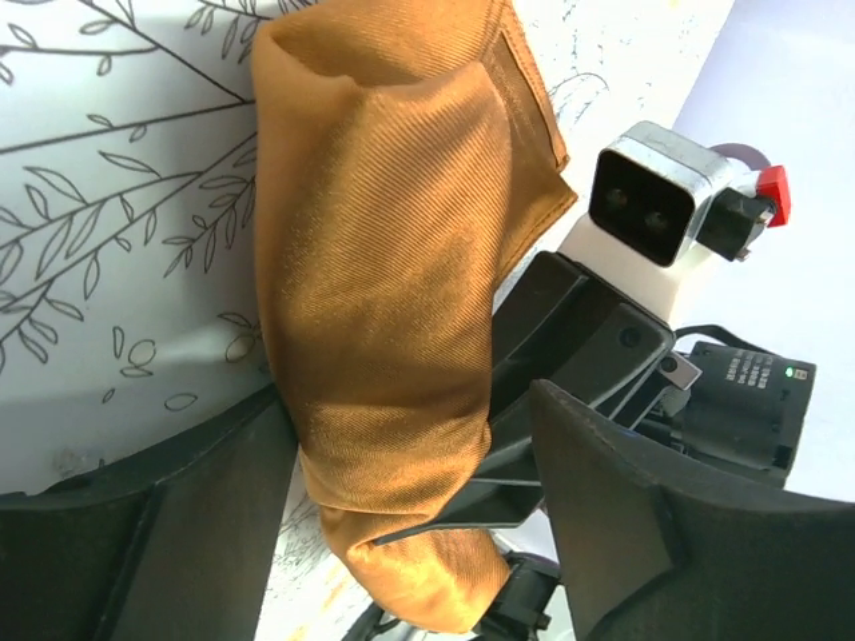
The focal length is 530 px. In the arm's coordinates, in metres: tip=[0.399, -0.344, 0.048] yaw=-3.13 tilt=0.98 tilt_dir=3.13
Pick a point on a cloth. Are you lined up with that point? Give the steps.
Cloth: at (414, 154)
Where the gripper would land if lowered straight down: (412, 388)
Gap right in the image ~ -0.003 m
Gap up in the image ~ 0.078 m
Image right, in the arm's axes = (cos(yaw), sin(yaw)) = (cos(-3.13), sin(-3.13)) = (-1.000, -0.012)
Image up, in the arm's axes = (-sin(yaw), cos(yaw)) = (0.012, -1.000)
Move = gap right * image right + gap up * image up = -0.003 * (-1.000, -0.012) + 0.078 * (0.012, -1.000) = (0.004, -0.078) m
Goal = tip + move = (0.399, -0.344) + (0.004, -0.078) = (0.403, -0.422) m
Distance to move = sqrt(0.004**2 + (-0.078)**2) = 0.078 m
Lined up (within 0.02 m)? 0.078 >= 0.02, so no
